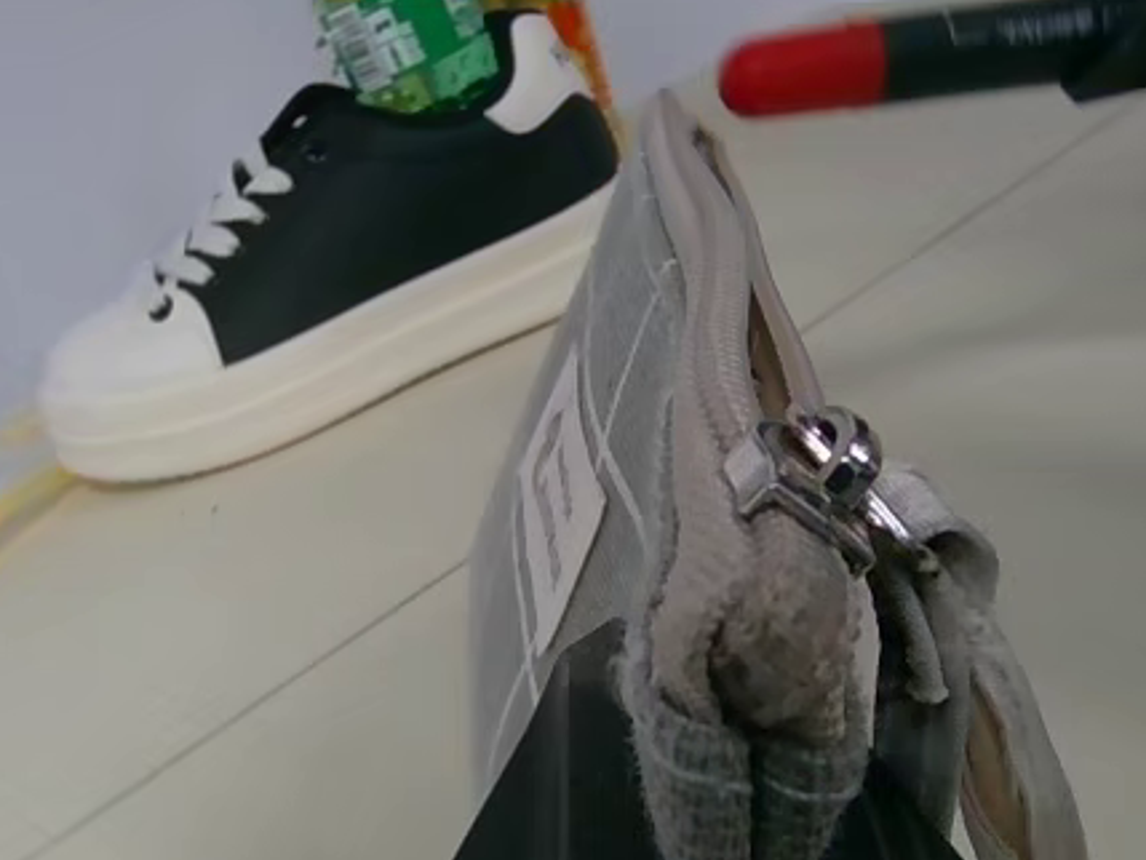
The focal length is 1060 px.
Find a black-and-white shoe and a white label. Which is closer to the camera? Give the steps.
Black-and-white shoe: pixel (394, 263), depth ≈ 40.3 cm
White label: pixel (559, 490), depth ≈ 14.1 cm
Depths: 14.1 < 40.3
Closer: white label
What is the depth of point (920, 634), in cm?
7.2
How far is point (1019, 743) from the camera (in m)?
0.081
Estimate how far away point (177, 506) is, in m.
0.399
